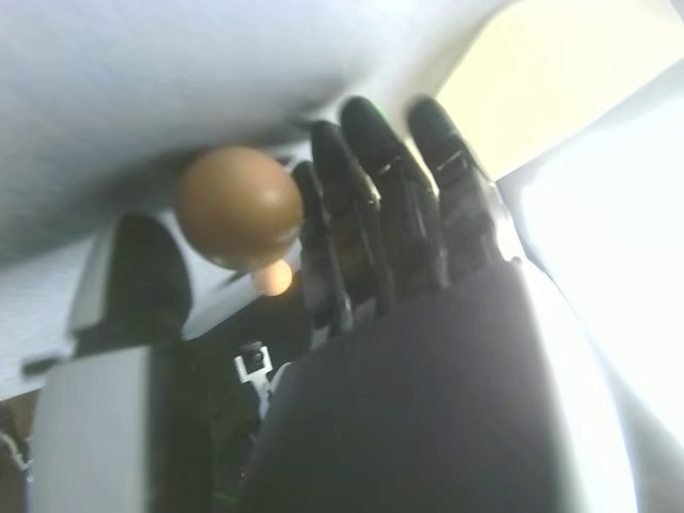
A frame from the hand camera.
Estimate the distance between the camera and the spot at pixel <221, 190>.

Around 94 mm.

